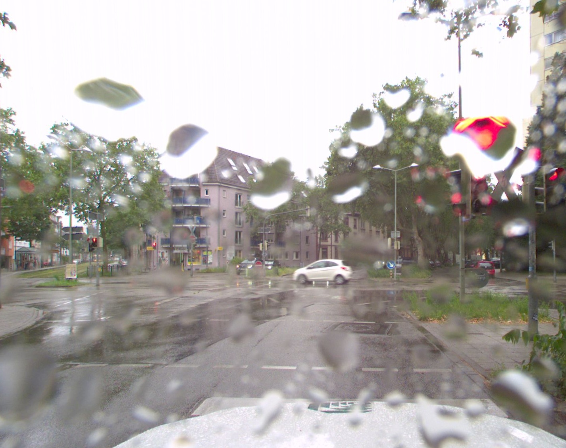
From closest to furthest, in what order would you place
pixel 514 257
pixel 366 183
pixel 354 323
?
pixel 354 323, pixel 366 183, pixel 514 257

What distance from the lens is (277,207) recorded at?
171 feet

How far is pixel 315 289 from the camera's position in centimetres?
2274

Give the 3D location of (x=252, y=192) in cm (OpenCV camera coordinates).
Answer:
(-395, -424, 5576)

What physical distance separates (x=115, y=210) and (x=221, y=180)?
1980 centimetres

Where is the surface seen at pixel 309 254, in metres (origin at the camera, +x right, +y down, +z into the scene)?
(5.27, 5.72, 71.28)

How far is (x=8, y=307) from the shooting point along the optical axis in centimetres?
1390

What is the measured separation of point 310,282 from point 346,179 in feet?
44.7

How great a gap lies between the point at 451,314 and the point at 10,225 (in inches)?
401

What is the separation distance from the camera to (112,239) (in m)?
62.5

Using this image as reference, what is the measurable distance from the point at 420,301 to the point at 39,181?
3278 cm

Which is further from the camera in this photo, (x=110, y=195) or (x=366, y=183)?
(x=110, y=195)

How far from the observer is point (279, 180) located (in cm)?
5595

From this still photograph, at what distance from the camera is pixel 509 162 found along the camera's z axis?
6651 mm

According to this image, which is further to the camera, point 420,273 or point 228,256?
point 228,256

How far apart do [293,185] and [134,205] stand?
76.3ft

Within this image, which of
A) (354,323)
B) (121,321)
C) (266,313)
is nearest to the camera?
(354,323)

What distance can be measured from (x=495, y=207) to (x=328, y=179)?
1328 inches

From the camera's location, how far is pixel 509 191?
6.60 meters

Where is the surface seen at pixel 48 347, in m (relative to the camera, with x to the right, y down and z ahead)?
(-4.05, 2.15, 7.21)

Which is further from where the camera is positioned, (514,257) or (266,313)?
(514,257)

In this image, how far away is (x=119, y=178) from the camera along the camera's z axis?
143 feet

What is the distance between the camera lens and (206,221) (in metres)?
47.4
